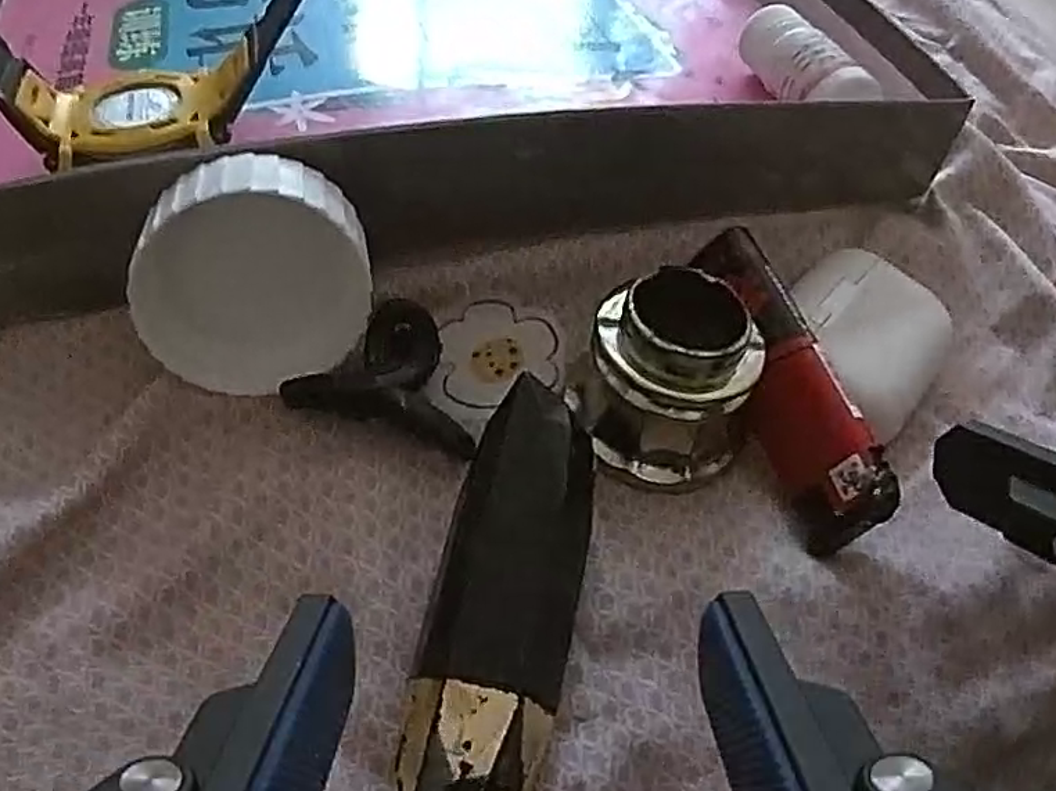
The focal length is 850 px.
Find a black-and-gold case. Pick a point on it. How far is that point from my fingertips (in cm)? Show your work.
Where the fingertips would meet: pixel (532, 617), depth ~ 13.1 cm
Black-and-gold case: pixel (500, 606), depth ~ 13.6 cm
Forward = object depth - fingertip depth = 13.6 - 13.1 = 0.5 cm
Right of the fingertips ~ -0.5 cm
Down from the fingertips ~ -0.1 cm
Distance = sqrt(forward**2 + right**2 + down**2) = sqrt(0.5**2 + (-0.5)**2 + (-0.1)**2) = 0.7 cm
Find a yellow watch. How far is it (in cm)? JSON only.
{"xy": [126, 114], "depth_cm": 18.3}
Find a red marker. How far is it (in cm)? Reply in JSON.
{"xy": [805, 398], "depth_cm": 17.4}
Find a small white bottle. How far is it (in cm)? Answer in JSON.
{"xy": [798, 58], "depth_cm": 23.2}
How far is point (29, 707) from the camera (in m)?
0.121
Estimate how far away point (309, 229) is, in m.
0.155
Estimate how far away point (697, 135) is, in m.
0.198
